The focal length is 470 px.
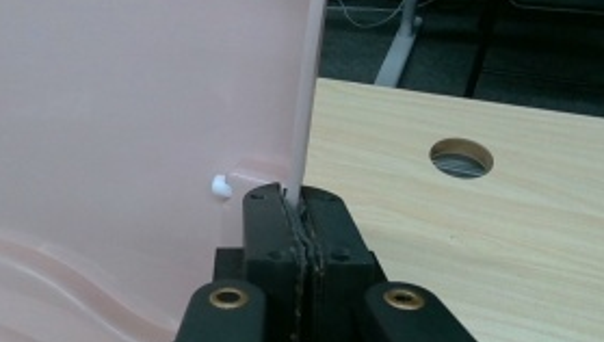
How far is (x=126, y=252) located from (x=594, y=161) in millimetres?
378

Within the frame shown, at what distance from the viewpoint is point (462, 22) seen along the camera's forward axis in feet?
6.10

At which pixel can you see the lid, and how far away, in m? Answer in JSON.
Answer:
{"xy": [59, 98], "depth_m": 0.172}

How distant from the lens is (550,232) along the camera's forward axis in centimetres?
35.1

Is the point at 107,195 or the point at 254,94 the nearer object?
the point at 254,94

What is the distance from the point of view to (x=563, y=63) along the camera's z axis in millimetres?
1647

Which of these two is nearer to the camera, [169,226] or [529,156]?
[169,226]

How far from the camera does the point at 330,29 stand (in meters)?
1.86

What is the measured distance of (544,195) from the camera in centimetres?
37.6

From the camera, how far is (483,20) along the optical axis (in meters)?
1.19

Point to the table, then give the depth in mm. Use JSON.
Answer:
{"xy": [548, 260], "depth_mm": 334}

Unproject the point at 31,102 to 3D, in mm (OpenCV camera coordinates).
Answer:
(-106, -27, 175)

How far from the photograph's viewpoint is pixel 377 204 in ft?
1.22

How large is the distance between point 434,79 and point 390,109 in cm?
122.2

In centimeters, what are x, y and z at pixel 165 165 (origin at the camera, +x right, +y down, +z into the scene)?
(-5.0, -0.2, 16.8)

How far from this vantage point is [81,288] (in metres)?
0.18

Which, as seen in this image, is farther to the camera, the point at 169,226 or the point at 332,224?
the point at 169,226

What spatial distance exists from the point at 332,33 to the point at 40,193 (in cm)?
174.8

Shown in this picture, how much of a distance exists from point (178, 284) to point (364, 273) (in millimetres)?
110
